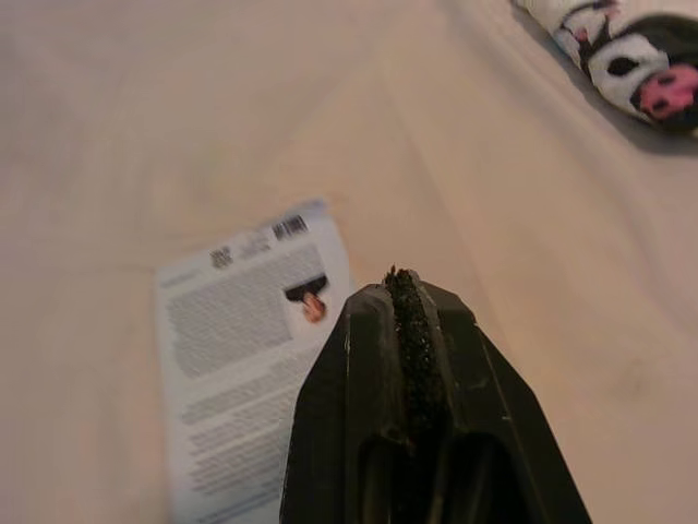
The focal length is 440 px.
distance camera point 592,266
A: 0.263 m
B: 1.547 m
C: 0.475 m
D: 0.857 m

A

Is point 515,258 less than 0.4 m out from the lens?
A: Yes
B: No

A

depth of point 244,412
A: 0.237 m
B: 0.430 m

A

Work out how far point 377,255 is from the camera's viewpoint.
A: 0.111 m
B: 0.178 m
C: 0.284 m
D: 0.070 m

C

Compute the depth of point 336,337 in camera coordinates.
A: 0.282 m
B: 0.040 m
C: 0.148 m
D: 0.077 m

D

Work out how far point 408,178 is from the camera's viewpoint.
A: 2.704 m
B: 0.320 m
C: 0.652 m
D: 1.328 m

B

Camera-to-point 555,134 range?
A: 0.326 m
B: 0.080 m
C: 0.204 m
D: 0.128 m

A

